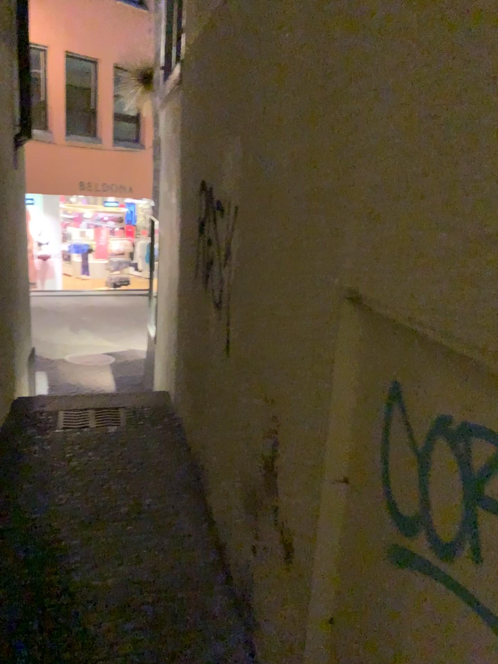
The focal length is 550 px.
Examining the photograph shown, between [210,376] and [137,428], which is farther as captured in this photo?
[137,428]

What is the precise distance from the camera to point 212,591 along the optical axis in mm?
2439

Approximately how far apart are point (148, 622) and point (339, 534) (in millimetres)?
1171

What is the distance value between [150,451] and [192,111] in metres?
2.25

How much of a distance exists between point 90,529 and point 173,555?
1.65 ft

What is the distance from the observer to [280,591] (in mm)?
1758

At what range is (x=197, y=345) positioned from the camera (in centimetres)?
337

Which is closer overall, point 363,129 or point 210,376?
point 363,129

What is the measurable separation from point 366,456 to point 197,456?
7.67 feet

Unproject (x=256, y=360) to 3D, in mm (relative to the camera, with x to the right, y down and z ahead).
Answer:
(33, 133, 2055)

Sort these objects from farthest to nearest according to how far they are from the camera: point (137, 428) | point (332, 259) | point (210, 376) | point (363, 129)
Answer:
point (137, 428), point (210, 376), point (332, 259), point (363, 129)

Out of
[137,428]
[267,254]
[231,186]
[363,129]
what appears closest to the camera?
[363,129]

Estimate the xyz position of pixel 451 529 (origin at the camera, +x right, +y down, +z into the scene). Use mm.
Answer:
(383, 385, 1040)

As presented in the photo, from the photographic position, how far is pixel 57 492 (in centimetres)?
322

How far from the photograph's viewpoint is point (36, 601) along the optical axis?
236cm

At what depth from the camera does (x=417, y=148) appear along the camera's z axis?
1.00m

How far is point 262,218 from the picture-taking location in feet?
6.42

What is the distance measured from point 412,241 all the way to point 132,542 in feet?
7.66

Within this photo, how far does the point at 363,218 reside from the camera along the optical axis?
3.98 feet

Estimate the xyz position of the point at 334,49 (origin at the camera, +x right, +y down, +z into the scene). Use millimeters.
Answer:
(204, -648, 1301)

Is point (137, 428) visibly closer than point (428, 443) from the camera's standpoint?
No

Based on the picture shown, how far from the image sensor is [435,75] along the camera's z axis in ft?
3.11

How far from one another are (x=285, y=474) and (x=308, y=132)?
100 centimetres
